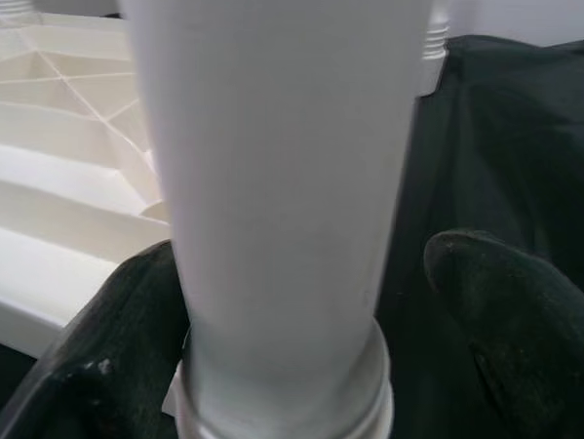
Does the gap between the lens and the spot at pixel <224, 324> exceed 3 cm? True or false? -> true
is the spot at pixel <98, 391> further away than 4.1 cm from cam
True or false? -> true
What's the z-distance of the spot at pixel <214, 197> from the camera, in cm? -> Close to 5.5 cm.
